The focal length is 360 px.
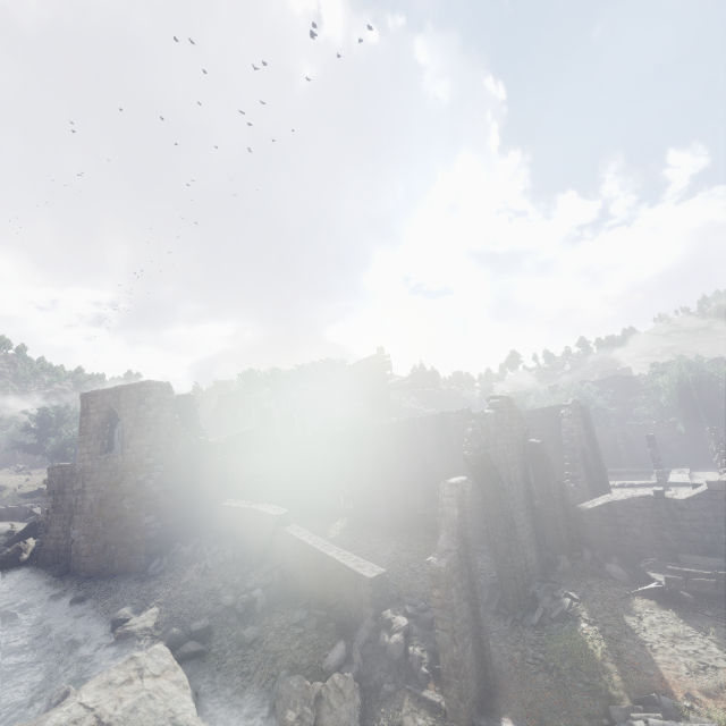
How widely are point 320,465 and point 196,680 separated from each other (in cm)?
1736

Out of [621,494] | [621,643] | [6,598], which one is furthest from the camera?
[6,598]

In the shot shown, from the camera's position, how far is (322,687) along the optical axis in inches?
404

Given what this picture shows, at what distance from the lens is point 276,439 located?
101 ft

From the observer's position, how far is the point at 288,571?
16266 mm

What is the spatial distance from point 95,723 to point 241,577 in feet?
27.1

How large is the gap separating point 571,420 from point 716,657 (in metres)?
14.4

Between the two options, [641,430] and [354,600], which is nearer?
[354,600]

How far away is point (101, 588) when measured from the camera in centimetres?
2011

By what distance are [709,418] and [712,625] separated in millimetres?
36069

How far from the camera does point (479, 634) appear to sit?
33.1ft

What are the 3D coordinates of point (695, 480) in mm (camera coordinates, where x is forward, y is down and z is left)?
(28812, 9319, -26426)

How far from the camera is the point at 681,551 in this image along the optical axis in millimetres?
14969

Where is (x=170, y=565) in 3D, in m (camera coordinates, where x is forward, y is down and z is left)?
(20.41, 11.38, 10.81)

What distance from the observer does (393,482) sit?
2430 cm

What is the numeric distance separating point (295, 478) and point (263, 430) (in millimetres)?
5030

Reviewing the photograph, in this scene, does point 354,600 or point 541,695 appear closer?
point 541,695

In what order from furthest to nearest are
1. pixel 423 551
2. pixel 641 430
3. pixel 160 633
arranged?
pixel 641 430 > pixel 423 551 > pixel 160 633

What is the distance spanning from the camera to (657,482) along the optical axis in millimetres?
25469

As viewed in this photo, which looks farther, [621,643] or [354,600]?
[354,600]

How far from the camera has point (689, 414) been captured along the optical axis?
122 ft

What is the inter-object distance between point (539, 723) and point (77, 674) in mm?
16600

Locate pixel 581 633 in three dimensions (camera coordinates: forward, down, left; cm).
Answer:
(1122, 836, -675)
